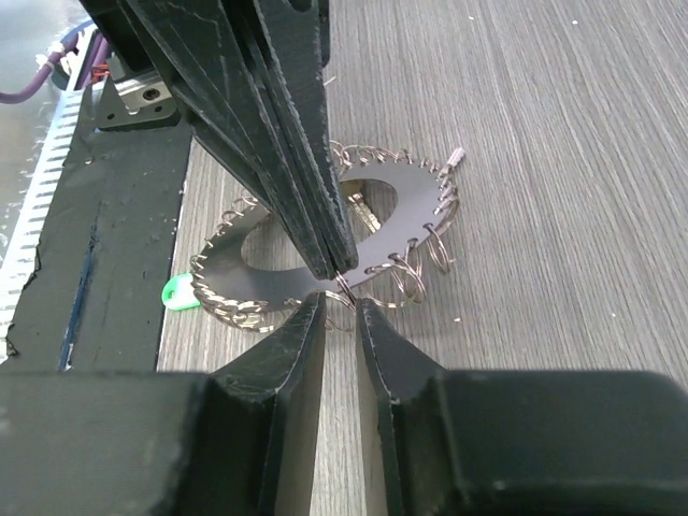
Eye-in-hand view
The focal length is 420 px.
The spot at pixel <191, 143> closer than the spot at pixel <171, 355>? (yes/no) No.
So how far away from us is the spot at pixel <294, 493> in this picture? 7.8 cm.
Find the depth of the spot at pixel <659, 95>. 26.5 cm.
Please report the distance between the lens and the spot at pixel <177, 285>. 25.9 cm.
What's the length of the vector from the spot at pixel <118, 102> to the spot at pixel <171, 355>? 21.6 cm.
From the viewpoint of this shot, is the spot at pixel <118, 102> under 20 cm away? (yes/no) No.
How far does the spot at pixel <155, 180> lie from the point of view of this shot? 29.9 cm.
